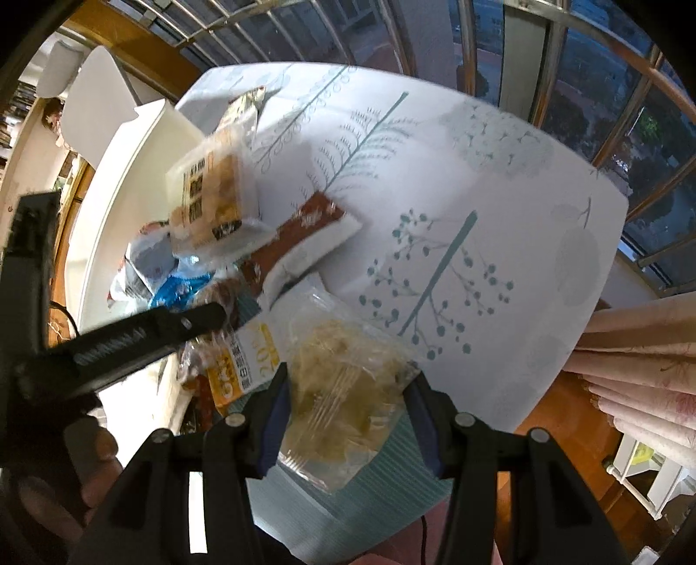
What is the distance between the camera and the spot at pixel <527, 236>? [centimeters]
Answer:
13.4 centimeters
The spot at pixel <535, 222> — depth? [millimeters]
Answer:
133 millimeters
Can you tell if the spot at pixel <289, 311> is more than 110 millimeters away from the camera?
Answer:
yes
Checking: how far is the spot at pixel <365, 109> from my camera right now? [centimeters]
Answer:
18.2 centimeters
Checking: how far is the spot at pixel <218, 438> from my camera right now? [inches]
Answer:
2.5 inches
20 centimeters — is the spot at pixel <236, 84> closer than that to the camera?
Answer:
no
